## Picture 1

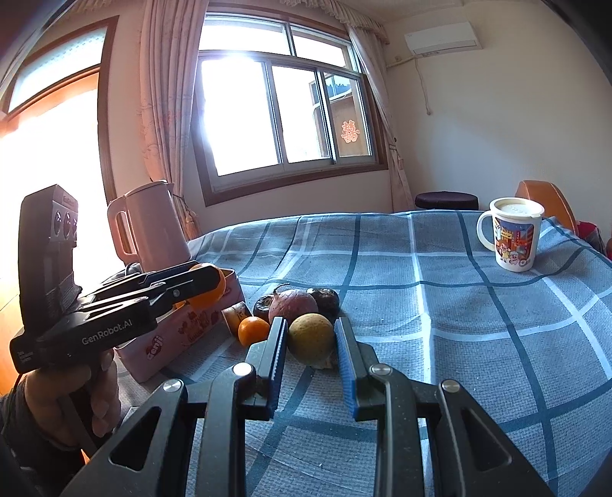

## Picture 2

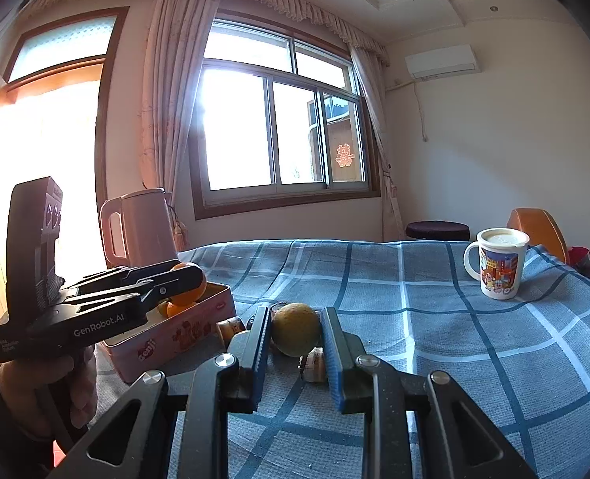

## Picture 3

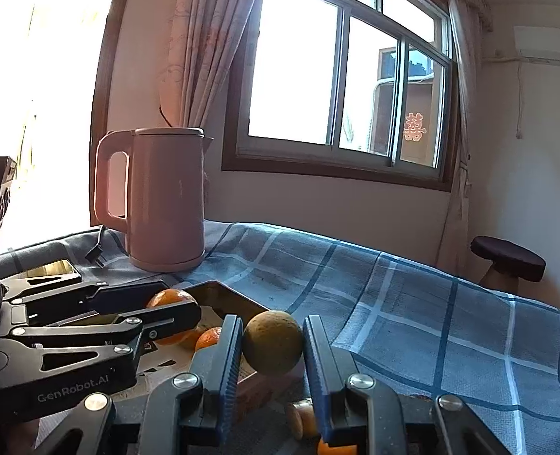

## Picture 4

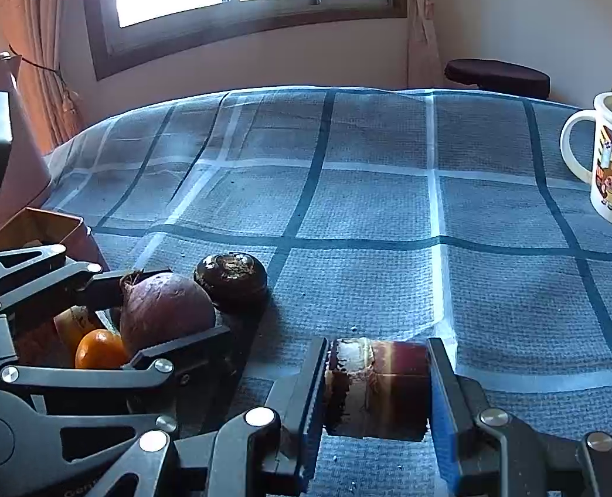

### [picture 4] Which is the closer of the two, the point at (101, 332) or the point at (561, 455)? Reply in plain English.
The point at (561, 455) is closest.

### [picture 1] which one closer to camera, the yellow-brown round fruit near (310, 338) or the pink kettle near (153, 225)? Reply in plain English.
I'd say the yellow-brown round fruit.

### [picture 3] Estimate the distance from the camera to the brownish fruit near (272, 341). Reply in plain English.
4 inches from the camera.

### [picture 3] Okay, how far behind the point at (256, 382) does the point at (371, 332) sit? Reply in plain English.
Estimated 5 inches.

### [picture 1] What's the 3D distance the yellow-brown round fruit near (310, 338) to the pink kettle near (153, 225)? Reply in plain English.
About 20 inches, straight-line.

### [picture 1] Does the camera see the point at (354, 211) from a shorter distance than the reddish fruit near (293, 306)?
No

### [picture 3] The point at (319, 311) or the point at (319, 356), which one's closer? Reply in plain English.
The nearer one is the point at (319, 356).

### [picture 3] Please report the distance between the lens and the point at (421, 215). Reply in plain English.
It's about 79 inches away.

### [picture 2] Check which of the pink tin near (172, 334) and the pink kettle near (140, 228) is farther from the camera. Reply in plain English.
The pink kettle is further away.

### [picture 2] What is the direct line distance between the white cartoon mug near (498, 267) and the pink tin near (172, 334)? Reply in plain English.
Straight line: 18 inches.

